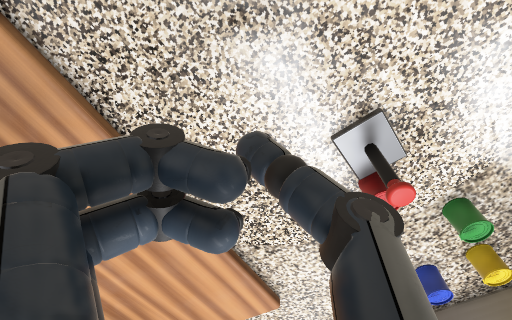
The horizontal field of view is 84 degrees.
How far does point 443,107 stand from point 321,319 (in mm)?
480

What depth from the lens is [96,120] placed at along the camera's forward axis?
0.346 metres

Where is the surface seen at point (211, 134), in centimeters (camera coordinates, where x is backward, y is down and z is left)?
(-37.3, -3.4, 5.9)

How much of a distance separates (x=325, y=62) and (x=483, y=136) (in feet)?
0.766

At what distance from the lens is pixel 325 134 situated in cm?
36.9

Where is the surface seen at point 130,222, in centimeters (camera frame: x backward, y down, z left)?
(-8.8, 1.9, 3.9)

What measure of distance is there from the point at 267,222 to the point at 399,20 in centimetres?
32.1

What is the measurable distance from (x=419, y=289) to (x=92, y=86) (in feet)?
1.261

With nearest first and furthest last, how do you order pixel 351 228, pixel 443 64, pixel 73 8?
pixel 351 228 < pixel 73 8 < pixel 443 64

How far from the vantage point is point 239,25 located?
304mm

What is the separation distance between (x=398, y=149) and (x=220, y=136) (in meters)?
0.232

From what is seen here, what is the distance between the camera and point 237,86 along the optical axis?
0.339m

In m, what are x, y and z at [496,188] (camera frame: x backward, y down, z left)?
(-0.408, 0.041, -0.347)

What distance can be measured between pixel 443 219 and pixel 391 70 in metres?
0.266

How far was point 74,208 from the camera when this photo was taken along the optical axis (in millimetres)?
64

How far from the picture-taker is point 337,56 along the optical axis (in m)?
0.318

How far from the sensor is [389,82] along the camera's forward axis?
332mm

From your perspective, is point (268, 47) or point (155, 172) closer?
point (155, 172)

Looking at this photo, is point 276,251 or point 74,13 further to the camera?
point 276,251

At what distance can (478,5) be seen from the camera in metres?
0.289

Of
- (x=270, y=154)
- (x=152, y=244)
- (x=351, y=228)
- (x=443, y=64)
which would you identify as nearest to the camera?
(x=351, y=228)

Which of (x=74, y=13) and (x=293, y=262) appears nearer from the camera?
(x=74, y=13)

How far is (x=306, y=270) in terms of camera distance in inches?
20.20
